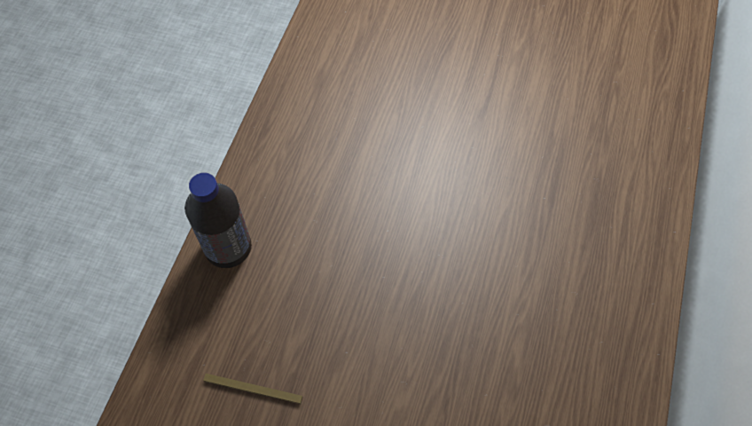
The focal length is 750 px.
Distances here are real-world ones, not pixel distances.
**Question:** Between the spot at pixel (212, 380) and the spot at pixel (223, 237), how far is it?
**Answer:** 16.5 centimetres

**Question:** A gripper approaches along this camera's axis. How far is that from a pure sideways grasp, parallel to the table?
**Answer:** 62°

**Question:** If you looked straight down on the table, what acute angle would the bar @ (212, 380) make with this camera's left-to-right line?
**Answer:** 13°

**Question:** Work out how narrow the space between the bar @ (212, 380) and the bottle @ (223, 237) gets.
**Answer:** 13.6 centimetres

